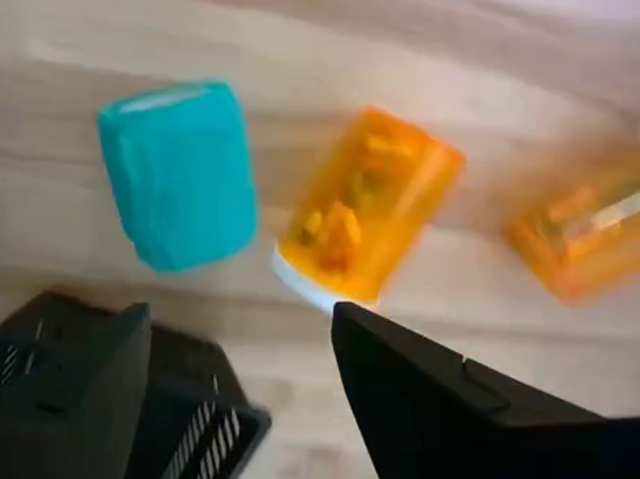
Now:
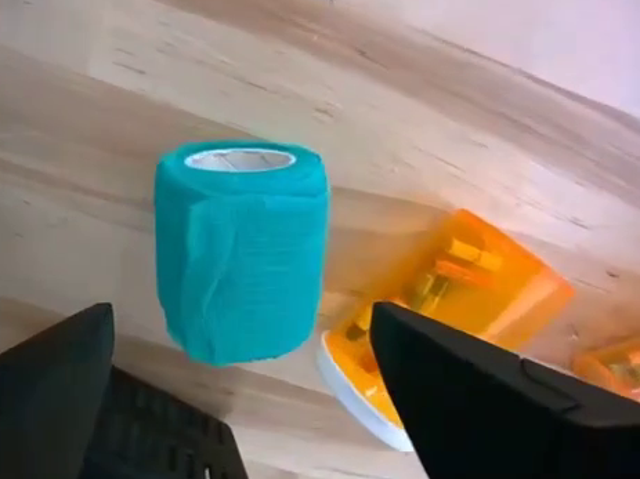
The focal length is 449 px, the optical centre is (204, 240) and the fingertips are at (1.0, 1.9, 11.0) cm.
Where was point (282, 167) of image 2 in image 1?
[197, 98]
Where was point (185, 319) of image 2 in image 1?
[144, 237]
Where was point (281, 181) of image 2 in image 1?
[193, 104]
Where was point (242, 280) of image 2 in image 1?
[179, 194]
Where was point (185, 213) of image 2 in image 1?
[119, 147]
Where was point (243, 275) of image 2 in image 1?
[179, 189]
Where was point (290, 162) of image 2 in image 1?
[205, 93]
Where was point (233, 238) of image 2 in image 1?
[159, 156]
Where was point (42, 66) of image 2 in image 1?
out of view
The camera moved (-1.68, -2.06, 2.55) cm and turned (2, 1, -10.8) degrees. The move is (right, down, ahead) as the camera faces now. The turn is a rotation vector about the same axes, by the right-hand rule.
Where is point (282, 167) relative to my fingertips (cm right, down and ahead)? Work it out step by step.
In image 1: (197, 98)
Lens distortion: small
Without the rotation = (197, 98) rotated by (-2, -1, 10.8) degrees = (214, 115)
Shift in x = 214 - 282 = -68 px
Pixels from centre = 214 - 204 = 10 px
Depth = (focal length * move right - pixels from centre * move ahead) / shift = (449 * (-1.68) - 10 * 2.55) / (-68) = (-754.32 - 25.5) / (-68) = -779.82 / (-68) = 11.5 cm
Right of the camera = (x - centre x) * depth / focal length = (282 - 204) * 11.5 / 449 = 2.0 cm
Down from the camera = (y - centre y) * depth / focal length = (167 - 240) * 11.5 / 449 = -1.9 cm
Offset = (right, down, depth) - fingertips = (2.0, -1.9, 11.5) - (1.0, 1.9, 11.0) = (1.0, -3.8, 0.5) cm
Between the fingers? no
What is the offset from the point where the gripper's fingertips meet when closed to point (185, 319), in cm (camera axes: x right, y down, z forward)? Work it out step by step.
In image 1: (144, 237)
Lens distortion: small
Without the rotation = (144, 237) rotated by (-2, -1, 10.8) degrees = (136, 241)
Shift in y = 241 - 319 = -78 px
Pixels from centre = 241 - 240 = 1 px
Depth = (focal length * move down - pixels from centre * move ahead) / shift = (449 * (-2.06) - 1 * 2.55) / (-78) = (-924.94 - 2.55) / (-78) = -927.49 / (-78) = 11.9 cm
Right of the camera = (x - centre x) * depth / focal length = (185 - 204) * 11.9 / 449 = -0.5 cm
Down from the camera = (y - centre y) * depth / focal length = (319 - 240) * 11.9 / 449 = 2.1 cm
Offset = (right, down, depth) - fingertips = (-0.5, 2.1, 11.9) - (1.0, 1.9, 11.0) = (-1.5, 0.2, 0.9) cm
Between the fingers? maybe
